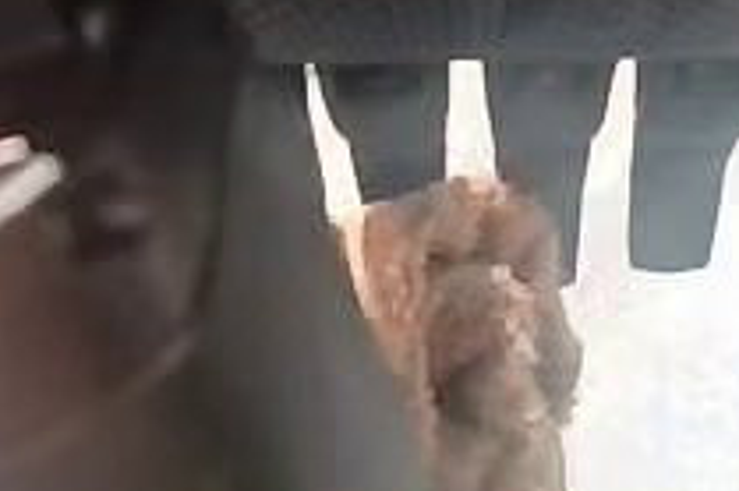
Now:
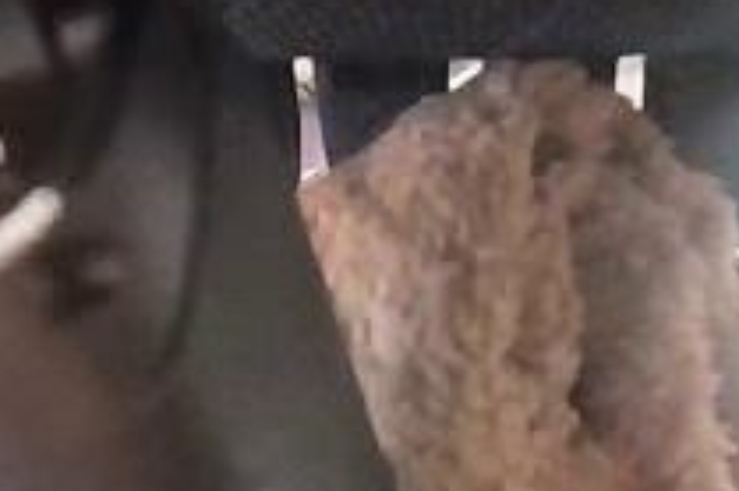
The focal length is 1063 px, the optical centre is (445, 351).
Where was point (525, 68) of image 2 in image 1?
moved
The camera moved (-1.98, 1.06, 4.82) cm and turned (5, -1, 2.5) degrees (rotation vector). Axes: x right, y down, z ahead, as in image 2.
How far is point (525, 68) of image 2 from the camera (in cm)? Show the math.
Same point in image 1: it moved, so can't triangulate
Estimated depth ≈ 8.3 cm
